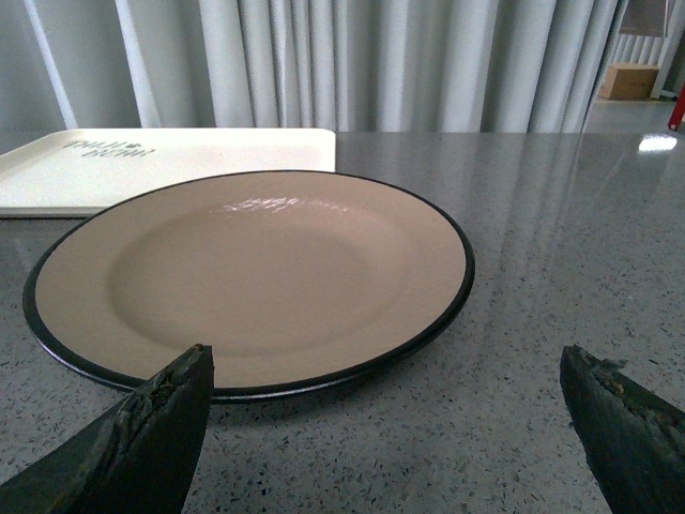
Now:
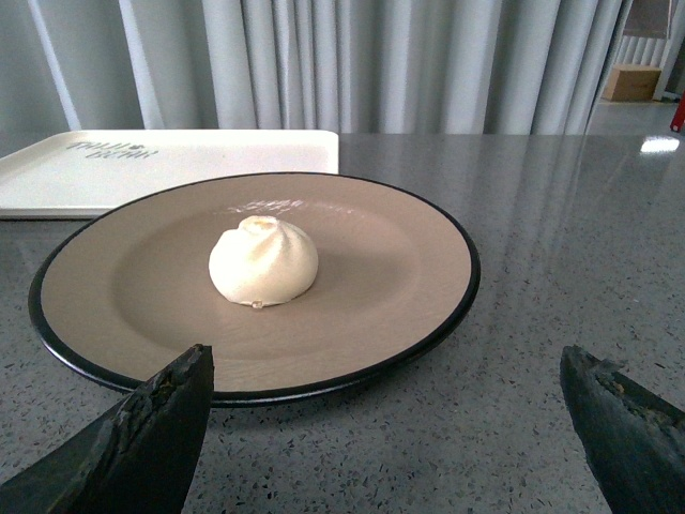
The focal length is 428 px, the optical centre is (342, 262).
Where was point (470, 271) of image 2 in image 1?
[464, 268]
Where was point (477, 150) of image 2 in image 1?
[474, 148]
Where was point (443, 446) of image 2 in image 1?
[437, 442]
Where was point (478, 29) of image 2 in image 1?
[475, 27]
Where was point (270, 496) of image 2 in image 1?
[264, 492]
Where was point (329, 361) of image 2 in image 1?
[323, 357]
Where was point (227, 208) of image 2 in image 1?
[223, 206]
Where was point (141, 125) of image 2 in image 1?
[138, 124]
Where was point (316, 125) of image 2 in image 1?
[313, 124]
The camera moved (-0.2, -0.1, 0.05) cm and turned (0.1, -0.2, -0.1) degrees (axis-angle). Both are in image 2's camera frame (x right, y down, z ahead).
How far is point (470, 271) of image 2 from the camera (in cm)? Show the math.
Match in image 1: (464, 268)
Lens distortion: small
Without the rotation = (464, 268) rotated by (-0.1, 0.2, 0.1) degrees = (466, 269)
Disparity in x = 466 - 470 = -4 px, too small to triangulate
Estimated depth ~ 21.0 cm
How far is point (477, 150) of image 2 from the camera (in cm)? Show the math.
Match in image 1: (474, 148)
Lens distortion: small
Without the rotation = (474, 148) rotated by (-0.1, 0.2, 0.1) degrees = (476, 149)
Disparity in x = 476 - 477 = -1 px, too small to triangulate
Estimated depth ~ 58.6 cm
